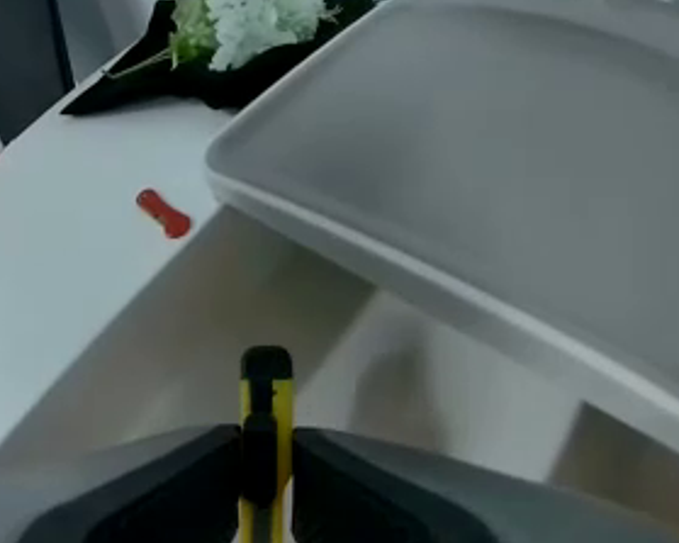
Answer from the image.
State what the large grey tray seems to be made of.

Probably plastic

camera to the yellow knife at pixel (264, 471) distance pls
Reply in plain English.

It's roughly 9.1 cm from the lens.

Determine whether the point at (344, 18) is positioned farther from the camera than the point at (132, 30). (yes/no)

No.

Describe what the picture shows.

A gripper holds a yellow and black tool near a large grey tray, with a small red object on a white surface and pale flowers on something dark behind it.

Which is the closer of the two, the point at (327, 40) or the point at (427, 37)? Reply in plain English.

The nearer one is the point at (427, 37).

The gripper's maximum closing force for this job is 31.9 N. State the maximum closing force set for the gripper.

The maximum closing force is 31.9 N.

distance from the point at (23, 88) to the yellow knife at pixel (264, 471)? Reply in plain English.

About 93.2 cm apart.

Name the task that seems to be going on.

Holding or moving a yellow and black tool

